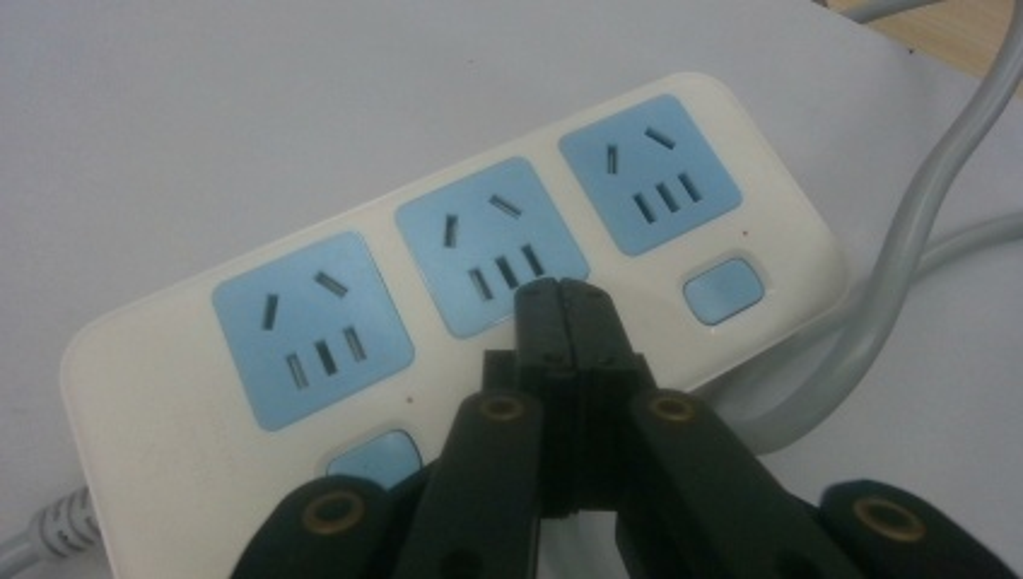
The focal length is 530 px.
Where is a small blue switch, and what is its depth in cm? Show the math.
Pixel: (725, 290)
Opposite edges: (711, 269), (734, 311)
Apparent size = √((734 − 711)² + (311 − 269)²) = 48 px
Actual size ≈ 1.1 cm
Distance from the camera = focal length × actual size ÷ apparent size = 530 × 1.1 ÷ 48 = 12.1 cm
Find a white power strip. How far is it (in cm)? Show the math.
Pixel: (459, 290)
Opposite edges: (87, 481), (794, 184)
Apparent size = √((794 − 87)² + (481 − 184)²) = 767 px
Actual size ≈ 16.3 cm
Distance from the camera = focal length × actual size ÷ apparent size = 530 × 16.3 ÷ 767 = 11.3 cm
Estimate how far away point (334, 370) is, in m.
0.107
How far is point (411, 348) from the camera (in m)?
0.109
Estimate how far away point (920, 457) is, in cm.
13.7
